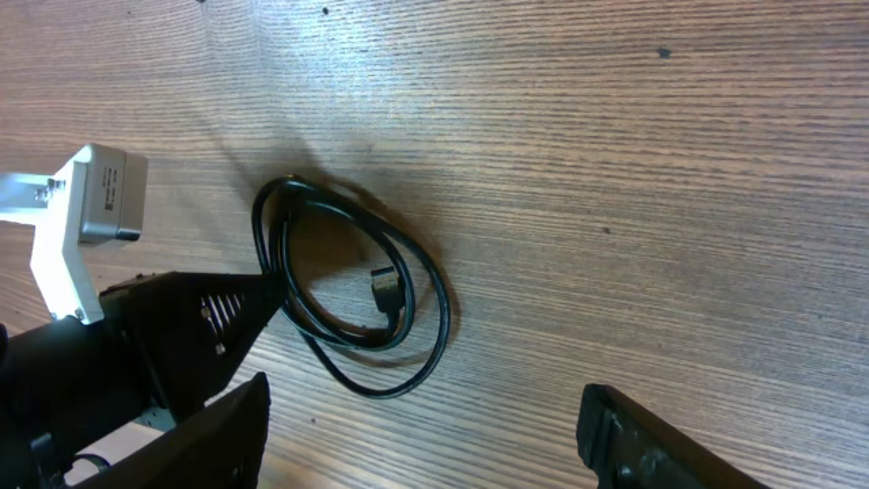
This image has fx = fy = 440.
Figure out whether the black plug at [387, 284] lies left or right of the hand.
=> Left
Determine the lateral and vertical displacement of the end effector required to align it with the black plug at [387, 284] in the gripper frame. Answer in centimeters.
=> Left by 2 centimeters, down by 5 centimeters
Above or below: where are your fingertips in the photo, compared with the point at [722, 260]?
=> Below
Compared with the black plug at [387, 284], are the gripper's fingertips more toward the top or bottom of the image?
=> Bottom
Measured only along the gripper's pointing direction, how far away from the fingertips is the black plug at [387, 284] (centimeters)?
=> 14 centimeters
